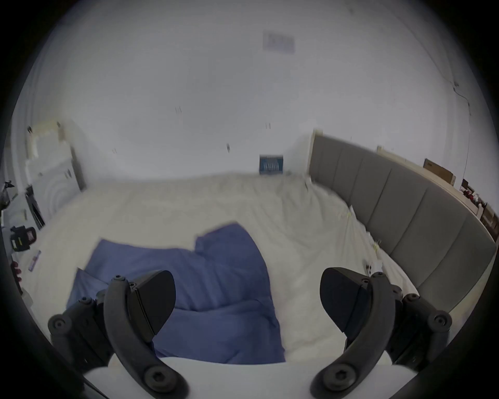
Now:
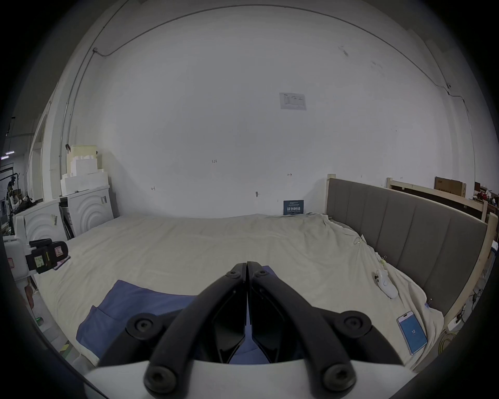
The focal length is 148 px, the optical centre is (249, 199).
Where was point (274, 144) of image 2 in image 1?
[252, 90]
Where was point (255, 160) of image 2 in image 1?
[227, 108]
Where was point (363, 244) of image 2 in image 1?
[353, 220]
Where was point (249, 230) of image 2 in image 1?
[216, 191]
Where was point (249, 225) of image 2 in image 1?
[218, 185]
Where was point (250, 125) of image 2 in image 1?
[223, 68]
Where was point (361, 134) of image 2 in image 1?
[356, 93]
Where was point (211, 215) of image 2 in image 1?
[177, 174]
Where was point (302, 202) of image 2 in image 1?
[281, 159]
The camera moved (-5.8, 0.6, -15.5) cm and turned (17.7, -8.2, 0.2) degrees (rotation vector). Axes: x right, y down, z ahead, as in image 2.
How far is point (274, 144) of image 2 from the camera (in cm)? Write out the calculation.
In image 1: (252, 90)
Lens distortion: too large to triangulate
Depth by eye ≈ 109.8 cm
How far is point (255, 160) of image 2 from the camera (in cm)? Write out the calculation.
In image 1: (227, 108)
Lens distortion: too large to triangulate
Depth by eye ≈ 112.9 cm
